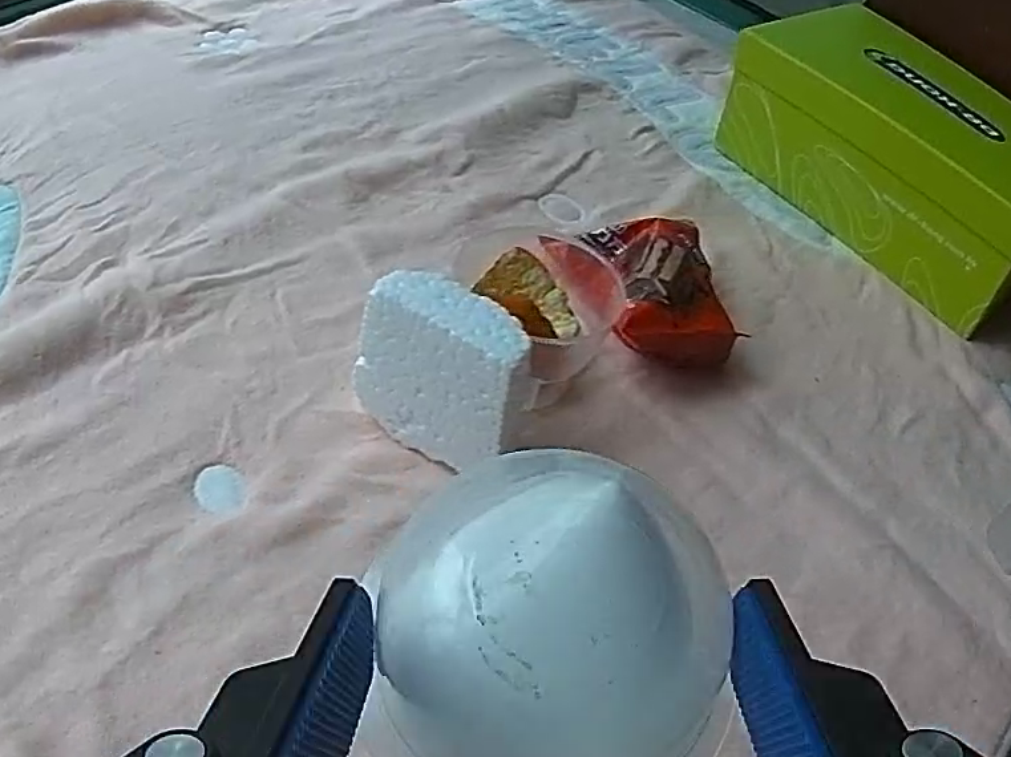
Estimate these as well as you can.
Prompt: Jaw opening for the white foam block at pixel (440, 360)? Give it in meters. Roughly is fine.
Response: about 0.06 meters

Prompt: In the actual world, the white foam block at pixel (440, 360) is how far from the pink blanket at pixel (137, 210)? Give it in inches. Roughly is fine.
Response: about 8 inches

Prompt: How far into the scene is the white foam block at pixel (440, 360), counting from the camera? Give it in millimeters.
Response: about 259 millimeters

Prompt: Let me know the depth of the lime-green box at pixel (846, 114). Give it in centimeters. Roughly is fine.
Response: about 42 centimeters

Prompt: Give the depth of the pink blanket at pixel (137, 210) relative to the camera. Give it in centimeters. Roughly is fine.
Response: about 35 centimeters

